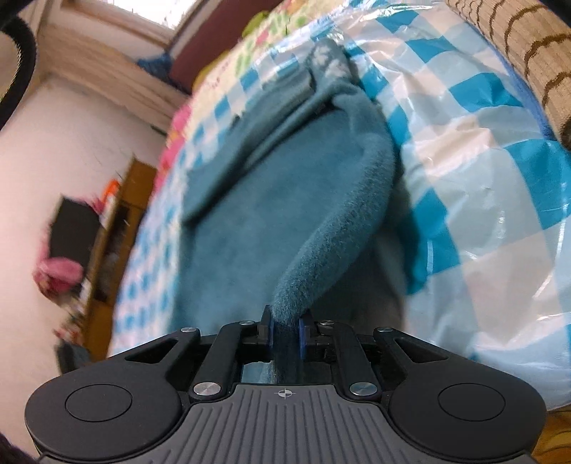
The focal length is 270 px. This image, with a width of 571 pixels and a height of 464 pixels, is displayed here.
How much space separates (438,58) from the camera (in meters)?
0.190

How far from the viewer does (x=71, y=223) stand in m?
1.406

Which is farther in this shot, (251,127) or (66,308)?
(66,308)

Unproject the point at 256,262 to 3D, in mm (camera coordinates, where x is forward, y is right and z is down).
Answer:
(307, -34, 17)

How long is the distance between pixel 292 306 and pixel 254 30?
1277 mm

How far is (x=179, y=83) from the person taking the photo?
1.993m

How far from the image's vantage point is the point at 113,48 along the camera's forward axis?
5.235ft

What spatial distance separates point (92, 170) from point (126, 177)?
0.671 m

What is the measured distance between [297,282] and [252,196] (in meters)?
0.260

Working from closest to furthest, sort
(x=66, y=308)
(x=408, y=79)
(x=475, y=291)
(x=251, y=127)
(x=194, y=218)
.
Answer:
(x=475, y=291)
(x=408, y=79)
(x=251, y=127)
(x=194, y=218)
(x=66, y=308)

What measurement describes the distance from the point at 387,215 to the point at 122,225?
1695 mm

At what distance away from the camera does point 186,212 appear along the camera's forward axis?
1.536 ft

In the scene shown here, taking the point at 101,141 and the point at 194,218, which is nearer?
the point at 194,218

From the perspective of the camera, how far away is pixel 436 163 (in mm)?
152

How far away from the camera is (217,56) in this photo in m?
1.766

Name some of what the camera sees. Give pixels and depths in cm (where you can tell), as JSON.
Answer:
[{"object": "tan striped knit", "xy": [521, 46]}, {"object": "sheet", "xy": [482, 214], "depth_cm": 11.7}]

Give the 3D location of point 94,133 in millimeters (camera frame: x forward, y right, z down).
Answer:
(1811, -1754, -1044)

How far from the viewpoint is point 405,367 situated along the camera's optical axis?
0.063 meters
